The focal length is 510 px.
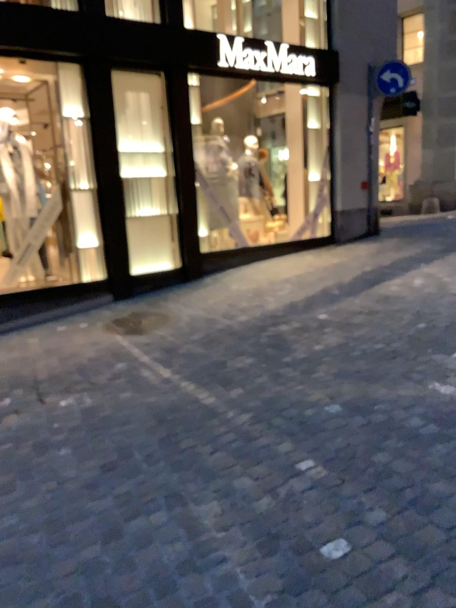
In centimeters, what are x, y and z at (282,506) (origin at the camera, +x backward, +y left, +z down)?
(-208, -23, 85)

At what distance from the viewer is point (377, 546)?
1784 mm

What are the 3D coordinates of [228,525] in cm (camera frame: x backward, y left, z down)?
(-202, 0, 90)

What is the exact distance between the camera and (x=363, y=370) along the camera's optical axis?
329 centimetres

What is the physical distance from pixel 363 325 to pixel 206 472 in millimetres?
2221

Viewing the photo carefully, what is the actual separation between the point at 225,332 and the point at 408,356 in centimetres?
170

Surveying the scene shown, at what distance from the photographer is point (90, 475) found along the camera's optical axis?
100 inches

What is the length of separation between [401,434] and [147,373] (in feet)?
6.65

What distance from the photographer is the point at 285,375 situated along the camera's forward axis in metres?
3.43

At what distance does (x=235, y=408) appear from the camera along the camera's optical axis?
3.06m

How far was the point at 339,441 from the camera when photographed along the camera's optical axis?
2490 mm

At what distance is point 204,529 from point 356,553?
23.2 inches

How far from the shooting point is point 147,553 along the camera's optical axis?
193 centimetres

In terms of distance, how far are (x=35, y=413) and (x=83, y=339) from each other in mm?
1485

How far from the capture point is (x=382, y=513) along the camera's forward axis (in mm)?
1948

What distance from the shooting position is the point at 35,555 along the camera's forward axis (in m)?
2.01

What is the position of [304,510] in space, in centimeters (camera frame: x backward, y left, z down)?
(-204, -31, 85)

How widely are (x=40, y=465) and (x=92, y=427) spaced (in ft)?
1.39
